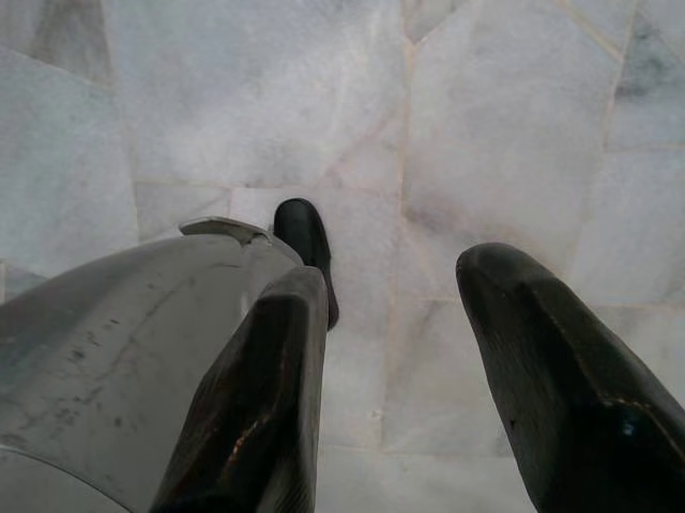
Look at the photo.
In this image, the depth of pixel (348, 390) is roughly 0.656 m.
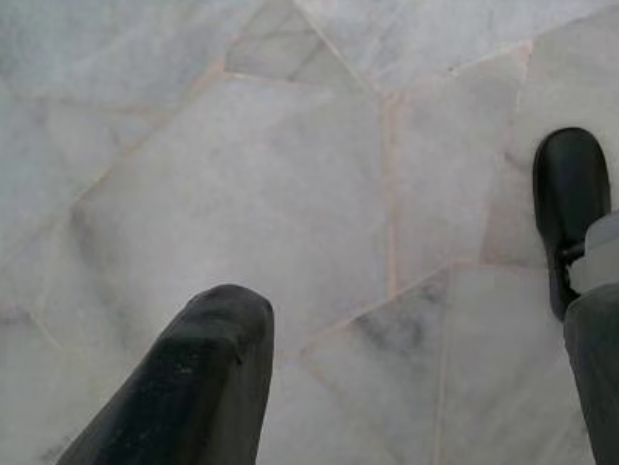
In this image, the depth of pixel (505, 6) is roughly 0.586 m.
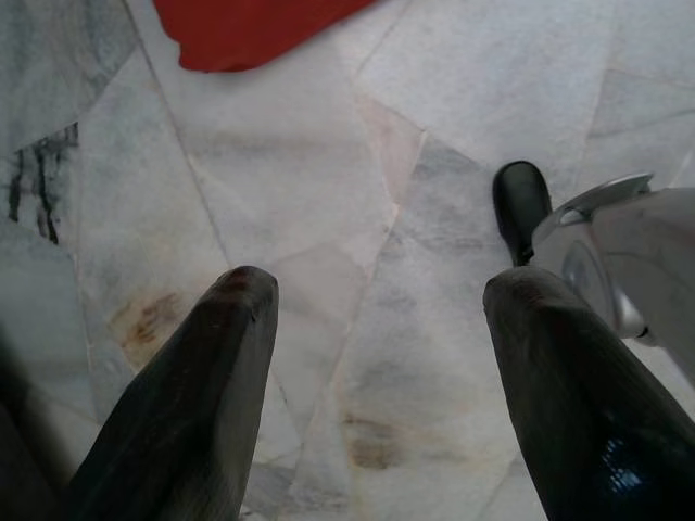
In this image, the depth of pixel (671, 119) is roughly 0.528 m.
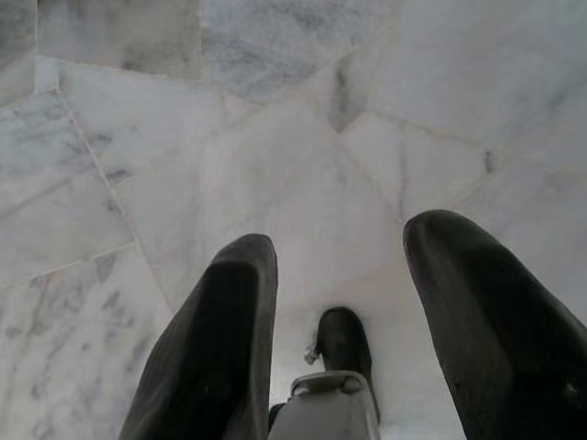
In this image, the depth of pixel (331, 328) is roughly 0.639 m.
